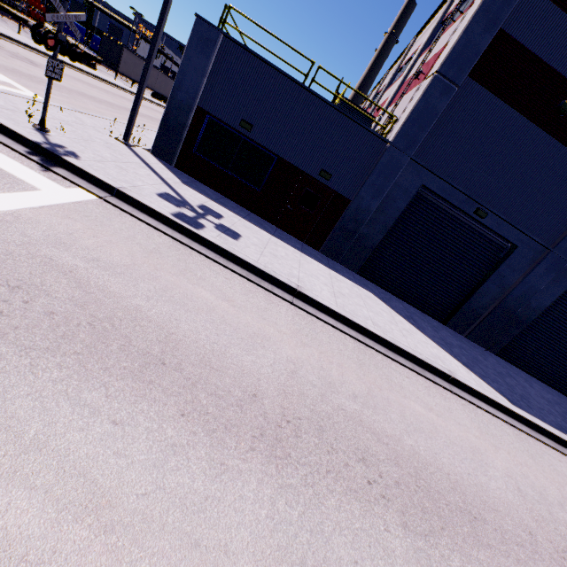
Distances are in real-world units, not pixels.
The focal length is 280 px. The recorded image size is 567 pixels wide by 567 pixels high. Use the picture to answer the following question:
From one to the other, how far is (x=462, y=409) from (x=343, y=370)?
3.85 meters

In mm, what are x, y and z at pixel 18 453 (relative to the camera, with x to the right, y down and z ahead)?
(-2055, 1314, 2195)

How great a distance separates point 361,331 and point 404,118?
823 cm

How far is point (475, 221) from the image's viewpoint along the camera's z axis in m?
12.0

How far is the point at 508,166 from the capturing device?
35.2 ft

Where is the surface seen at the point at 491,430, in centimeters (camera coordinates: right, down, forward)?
(511, 361, 698)

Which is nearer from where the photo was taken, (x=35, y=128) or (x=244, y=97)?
(x=35, y=128)

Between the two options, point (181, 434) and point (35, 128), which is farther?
point (35, 128)

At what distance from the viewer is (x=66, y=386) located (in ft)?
9.09

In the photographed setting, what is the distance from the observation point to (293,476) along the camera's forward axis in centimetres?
323

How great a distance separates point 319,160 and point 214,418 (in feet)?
34.1

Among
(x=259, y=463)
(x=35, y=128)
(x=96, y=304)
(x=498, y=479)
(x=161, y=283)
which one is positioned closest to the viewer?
(x=259, y=463)

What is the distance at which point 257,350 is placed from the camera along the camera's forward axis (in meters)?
4.81

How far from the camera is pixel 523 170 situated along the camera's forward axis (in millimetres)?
10742

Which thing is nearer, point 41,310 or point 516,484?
point 41,310

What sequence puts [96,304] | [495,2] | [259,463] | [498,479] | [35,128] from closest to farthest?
[259,463]
[96,304]
[498,479]
[35,128]
[495,2]

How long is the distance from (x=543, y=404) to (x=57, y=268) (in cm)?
1516

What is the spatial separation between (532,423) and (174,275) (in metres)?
10.6

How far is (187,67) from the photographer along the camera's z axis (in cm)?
1022

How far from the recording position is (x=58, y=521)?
6.58 feet

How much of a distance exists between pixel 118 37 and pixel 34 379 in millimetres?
101194

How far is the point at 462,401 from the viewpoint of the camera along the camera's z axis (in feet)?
24.7

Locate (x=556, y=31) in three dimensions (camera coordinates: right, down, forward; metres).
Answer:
(8.88, -8.19, 9.21)
